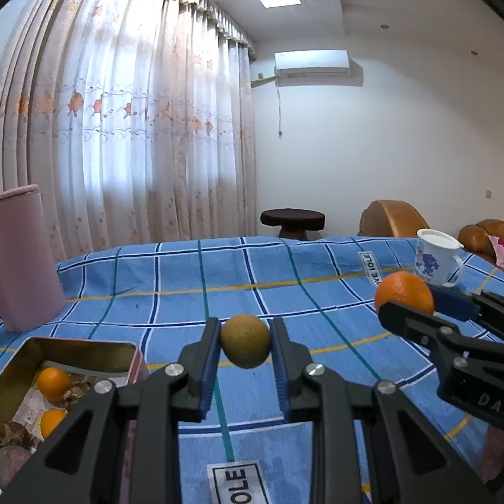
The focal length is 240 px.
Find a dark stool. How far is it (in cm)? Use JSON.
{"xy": [296, 221], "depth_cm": 201.7}
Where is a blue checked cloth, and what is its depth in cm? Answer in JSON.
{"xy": [151, 296], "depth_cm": 34.7}
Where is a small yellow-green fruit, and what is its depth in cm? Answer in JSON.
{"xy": [244, 336], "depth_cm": 10.6}
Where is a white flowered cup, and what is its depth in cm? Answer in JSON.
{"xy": [438, 259], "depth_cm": 32.7}
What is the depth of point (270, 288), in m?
0.38
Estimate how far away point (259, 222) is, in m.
2.60
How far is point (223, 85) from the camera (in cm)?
167.4
